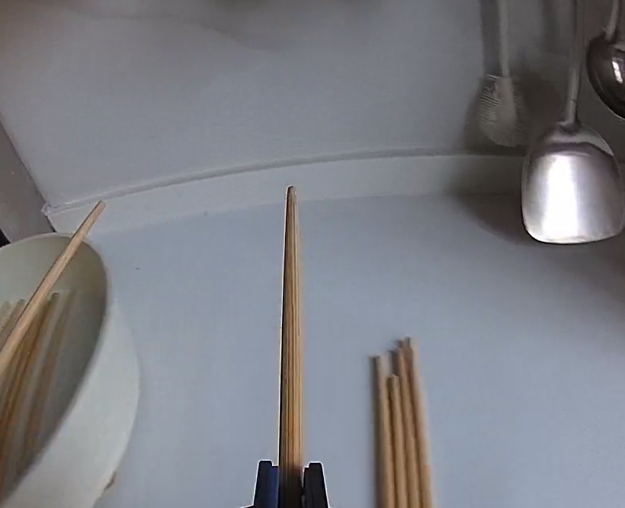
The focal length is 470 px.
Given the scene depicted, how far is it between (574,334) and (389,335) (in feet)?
0.43

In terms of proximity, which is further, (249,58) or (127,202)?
(127,202)

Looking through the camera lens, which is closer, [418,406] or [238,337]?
[418,406]

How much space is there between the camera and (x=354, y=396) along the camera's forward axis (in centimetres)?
27.7

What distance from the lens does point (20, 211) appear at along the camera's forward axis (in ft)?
1.44

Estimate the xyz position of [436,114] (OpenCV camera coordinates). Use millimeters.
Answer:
(108, -128, 396)

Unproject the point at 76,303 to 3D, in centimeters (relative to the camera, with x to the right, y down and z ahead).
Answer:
(-19.6, 3.3, 35.6)

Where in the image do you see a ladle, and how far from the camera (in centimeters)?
[620, 74], 27.5 centimeters

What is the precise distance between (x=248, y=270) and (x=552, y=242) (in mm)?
252

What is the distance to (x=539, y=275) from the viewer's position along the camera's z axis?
333 millimetres

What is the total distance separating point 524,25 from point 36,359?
47.2 cm

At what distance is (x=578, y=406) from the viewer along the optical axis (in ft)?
0.80

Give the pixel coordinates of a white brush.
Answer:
(495, 110)

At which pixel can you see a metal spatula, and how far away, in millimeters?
(575, 195), 323 millimeters

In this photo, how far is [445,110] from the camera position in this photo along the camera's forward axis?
0.39 m

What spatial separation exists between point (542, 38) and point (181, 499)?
436 millimetres

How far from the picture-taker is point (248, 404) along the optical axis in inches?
11.20

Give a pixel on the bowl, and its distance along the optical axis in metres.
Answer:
(102,416), 0.230 metres

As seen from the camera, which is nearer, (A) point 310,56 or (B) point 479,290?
(B) point 479,290

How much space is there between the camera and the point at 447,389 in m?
0.27

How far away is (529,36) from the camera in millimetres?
333
